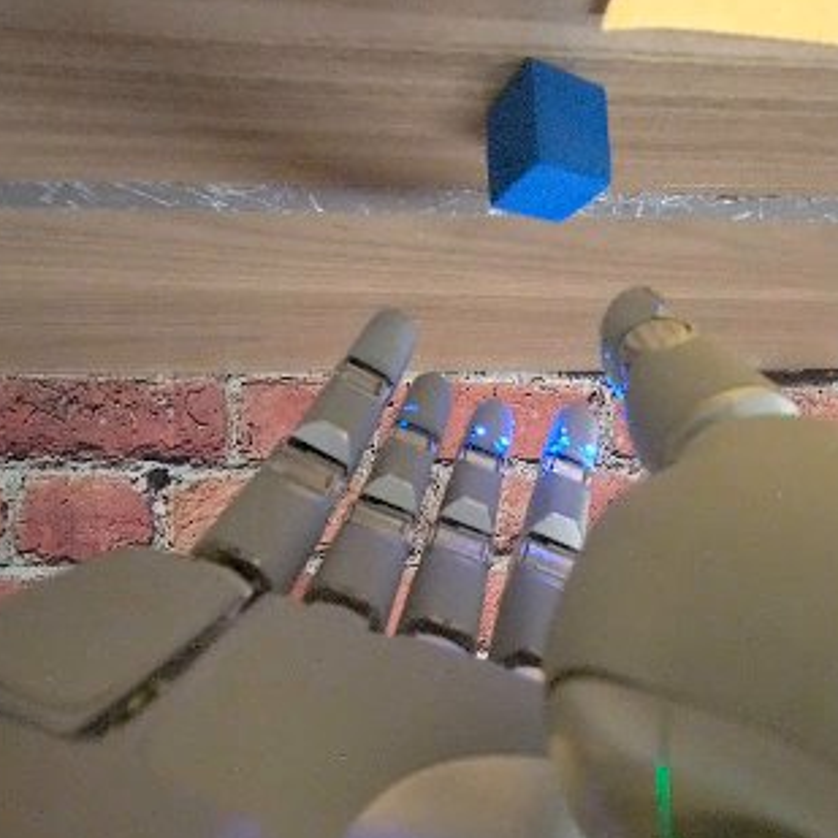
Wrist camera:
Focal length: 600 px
Does the block near (x=549, y=136) fit in 2 inches of space side to side? Answer in JSON.
Answer:
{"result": true}
